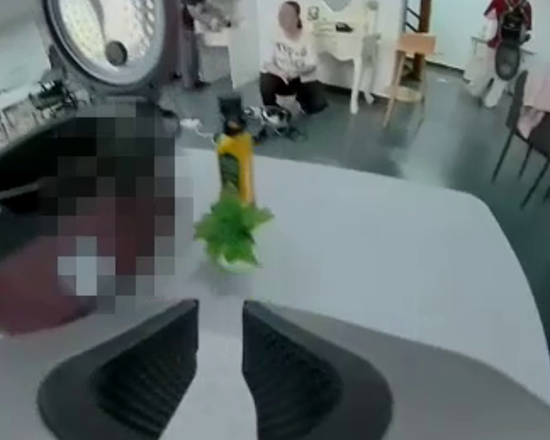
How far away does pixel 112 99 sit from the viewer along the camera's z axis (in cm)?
32.7

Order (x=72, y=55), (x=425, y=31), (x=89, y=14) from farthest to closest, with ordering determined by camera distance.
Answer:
1. (x=425, y=31)
2. (x=72, y=55)
3. (x=89, y=14)

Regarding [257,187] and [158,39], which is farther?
[257,187]

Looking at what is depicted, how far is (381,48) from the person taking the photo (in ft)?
7.38

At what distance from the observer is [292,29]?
180.9 cm

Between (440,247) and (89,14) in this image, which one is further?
(440,247)

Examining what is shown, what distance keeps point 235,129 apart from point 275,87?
206.0cm

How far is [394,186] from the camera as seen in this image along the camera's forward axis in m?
0.50

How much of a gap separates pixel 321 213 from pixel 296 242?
0.260ft

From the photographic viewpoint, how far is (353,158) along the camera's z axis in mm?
1905

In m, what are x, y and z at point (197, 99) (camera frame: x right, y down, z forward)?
(-0.962, -1.542, 2.931)

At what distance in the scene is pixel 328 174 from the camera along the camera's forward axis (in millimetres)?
525

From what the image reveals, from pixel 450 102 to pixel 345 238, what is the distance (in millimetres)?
3368

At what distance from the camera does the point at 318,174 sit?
1.725 feet

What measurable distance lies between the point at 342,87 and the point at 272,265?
122.06 inches

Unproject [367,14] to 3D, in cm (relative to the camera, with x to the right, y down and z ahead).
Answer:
(102.2, -198.5, 206.6)

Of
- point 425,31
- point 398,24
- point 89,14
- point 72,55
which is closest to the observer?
point 89,14

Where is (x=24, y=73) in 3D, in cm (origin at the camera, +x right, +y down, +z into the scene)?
(-737.2, -419.1, 457.7)

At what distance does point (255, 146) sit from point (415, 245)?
1770 mm

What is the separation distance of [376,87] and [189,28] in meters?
2.59

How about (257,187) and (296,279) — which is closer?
(296,279)

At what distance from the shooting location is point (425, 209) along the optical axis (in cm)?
45.1

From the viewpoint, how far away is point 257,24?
2912 mm
